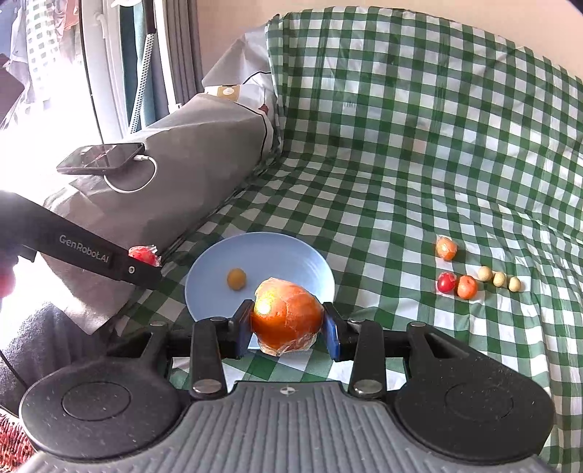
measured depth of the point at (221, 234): 44.8 cm
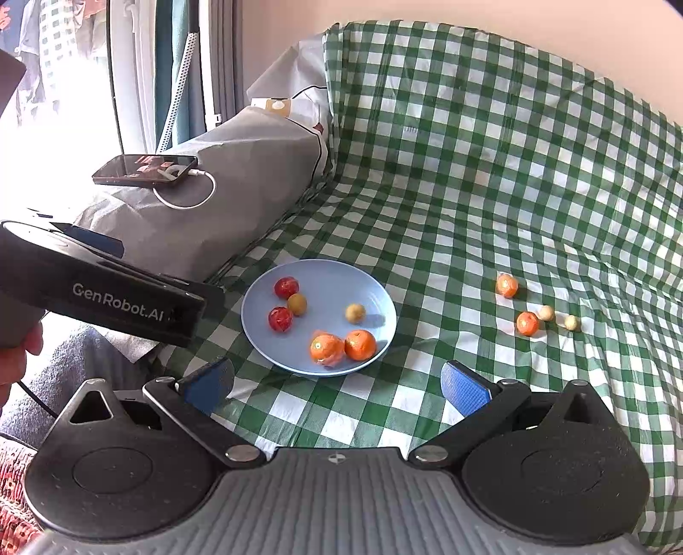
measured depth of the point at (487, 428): 6.5 cm
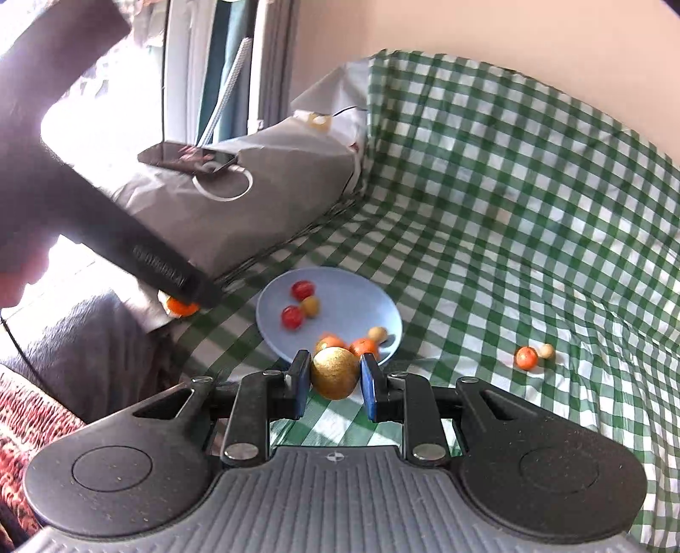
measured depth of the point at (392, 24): 70.7 cm
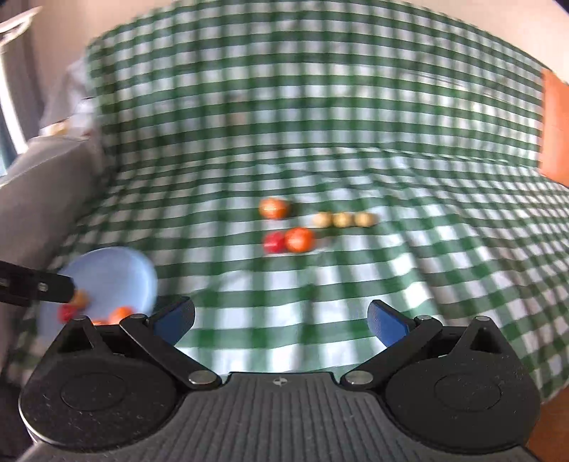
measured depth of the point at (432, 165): 55.3 cm
